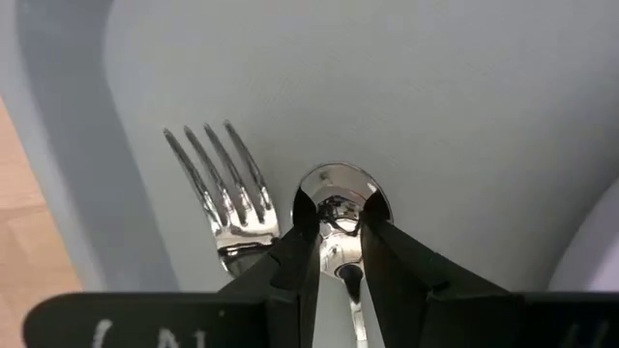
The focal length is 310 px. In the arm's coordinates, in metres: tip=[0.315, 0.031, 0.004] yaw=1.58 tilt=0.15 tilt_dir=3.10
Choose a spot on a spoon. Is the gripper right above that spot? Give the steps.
Spoon: at (338, 215)
Going straight down, the gripper lands at: (338, 224)
Error right in the picture ≈ 0.000 m
Error up in the picture ≈ 0.004 m
Picture right, in the arm's axes = (cos(yaw), sin(yaw)) = (cos(1.58), sin(1.58)) = (-0.009, 1.000)
Picture up, in the arm's axes = (-sin(yaw), cos(yaw)) = (-1.000, -0.009)
Move = error right × picture right + error up × picture up = 0.000 × (-0.009, 1.000) + 0.004 × (-1.000, -0.009) = (-0.004, 0.000) m
Goal = tip + move = (0.315, 0.031) + (-0.004, 0.000) = (0.311, 0.031) m
Length of the move = √((-0.004)² + 0.000²) = 0.004 m
Lined up (within 0.02 m)? 0.004 < 0.02, so yes
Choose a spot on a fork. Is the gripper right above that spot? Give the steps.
Fork: at (224, 189)
Going straight down, the gripper lands at: (338, 224)
Error right in the picture ≈ -0.042 m
Error up in the picture ≈ 0.013 m
Picture right, in the arm's axes = (cos(yaw), sin(yaw)) = (cos(1.58), sin(1.58)) = (-0.009, 1.000)
Picture up, in the arm's axes = (-sin(yaw), cos(yaw)) = (-1.000, -0.009)
Move = error right × picture right + error up × picture up = -0.042 × (-0.009, 1.000) + 0.013 × (-1.000, -0.009) = (-0.013, -0.042) m
Goal = tip + move = (0.315, 0.031) + (-0.013, -0.042) = (0.302, -0.011) m
Length of the move = √((-0.013)² + (-0.042)²) = 0.044 m
Lined up (within 0.02 m)? 0.044 ≥ 0.02, so no
